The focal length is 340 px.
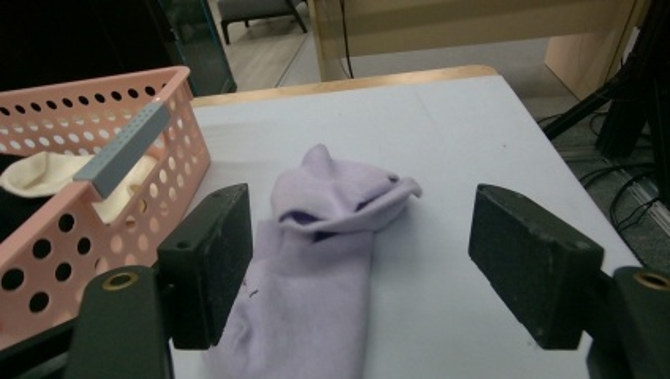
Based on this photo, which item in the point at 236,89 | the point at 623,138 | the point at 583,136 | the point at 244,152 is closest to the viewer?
the point at 244,152

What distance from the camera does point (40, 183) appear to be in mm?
260

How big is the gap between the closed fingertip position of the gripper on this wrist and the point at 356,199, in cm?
9.0

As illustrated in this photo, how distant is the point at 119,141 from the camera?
179 millimetres

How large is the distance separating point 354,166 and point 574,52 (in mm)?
1817

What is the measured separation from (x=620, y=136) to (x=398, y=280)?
1339mm

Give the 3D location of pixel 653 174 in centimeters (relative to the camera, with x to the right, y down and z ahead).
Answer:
(99.7, -4.6, 106.6)

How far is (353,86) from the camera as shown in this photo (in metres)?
0.429

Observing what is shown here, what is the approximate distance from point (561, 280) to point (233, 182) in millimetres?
247

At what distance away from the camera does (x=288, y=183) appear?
0.226 metres

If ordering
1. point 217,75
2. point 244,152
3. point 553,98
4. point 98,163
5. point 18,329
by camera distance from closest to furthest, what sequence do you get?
point 18,329, point 98,163, point 244,152, point 553,98, point 217,75

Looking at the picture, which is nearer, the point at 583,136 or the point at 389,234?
the point at 389,234

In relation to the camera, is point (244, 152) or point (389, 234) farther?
point (244, 152)

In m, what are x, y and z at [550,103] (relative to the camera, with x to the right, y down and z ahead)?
(0.975, -0.387, 1.538)

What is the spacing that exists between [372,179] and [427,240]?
50 mm

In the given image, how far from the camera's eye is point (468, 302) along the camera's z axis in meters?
0.170

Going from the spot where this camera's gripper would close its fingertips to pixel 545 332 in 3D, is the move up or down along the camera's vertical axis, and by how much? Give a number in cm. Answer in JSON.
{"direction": "down", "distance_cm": 2.4}

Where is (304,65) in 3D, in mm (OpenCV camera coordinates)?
(-212, -867, 2406)

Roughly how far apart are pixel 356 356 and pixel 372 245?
0.212 feet

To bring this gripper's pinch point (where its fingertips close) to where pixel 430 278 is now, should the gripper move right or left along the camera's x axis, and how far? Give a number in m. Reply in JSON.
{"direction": "right", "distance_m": 0.043}

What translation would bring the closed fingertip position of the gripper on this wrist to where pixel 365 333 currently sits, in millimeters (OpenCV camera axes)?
(6, 62, 49)

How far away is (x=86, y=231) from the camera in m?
0.163

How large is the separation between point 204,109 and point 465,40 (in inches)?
51.83

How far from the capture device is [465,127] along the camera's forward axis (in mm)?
287

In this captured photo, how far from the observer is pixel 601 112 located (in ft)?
4.304

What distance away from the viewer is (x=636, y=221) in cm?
98.5

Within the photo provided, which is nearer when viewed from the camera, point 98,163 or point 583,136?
point 98,163
